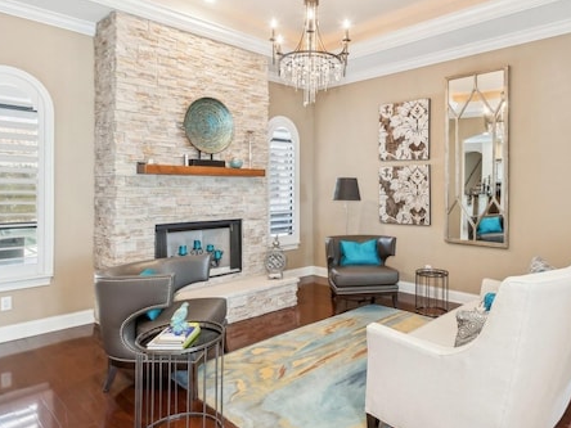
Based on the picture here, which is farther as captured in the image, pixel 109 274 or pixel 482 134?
pixel 482 134

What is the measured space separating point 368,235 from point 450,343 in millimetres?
2963

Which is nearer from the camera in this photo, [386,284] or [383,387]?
[383,387]

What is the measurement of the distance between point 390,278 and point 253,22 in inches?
140

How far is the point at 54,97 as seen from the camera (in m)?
4.48

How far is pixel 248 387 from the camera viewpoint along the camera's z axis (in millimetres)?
3040

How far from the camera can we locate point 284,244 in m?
6.47

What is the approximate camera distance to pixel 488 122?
4594mm

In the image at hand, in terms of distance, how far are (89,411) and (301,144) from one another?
188 inches

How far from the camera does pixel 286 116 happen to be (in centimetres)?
646

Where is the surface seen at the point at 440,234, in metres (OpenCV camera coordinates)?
(2.06, 0.27, 5.15)

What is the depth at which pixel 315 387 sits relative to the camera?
296 cm

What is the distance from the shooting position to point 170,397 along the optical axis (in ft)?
9.83

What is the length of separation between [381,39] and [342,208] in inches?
101

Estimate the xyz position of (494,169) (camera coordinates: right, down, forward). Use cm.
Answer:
(251, -54, 457)

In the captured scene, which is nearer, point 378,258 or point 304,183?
point 378,258

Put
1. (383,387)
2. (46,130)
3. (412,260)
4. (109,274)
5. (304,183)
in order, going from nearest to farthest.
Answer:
1. (383,387)
2. (109,274)
3. (46,130)
4. (412,260)
5. (304,183)

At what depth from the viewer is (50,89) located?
446 cm

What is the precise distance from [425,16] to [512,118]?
1606mm

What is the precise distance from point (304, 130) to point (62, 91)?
3408mm

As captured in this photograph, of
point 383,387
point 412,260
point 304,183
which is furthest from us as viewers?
point 304,183

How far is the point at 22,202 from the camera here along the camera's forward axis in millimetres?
4319

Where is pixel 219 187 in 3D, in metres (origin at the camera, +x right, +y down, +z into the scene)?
(-0.80, -0.34, 5.19)
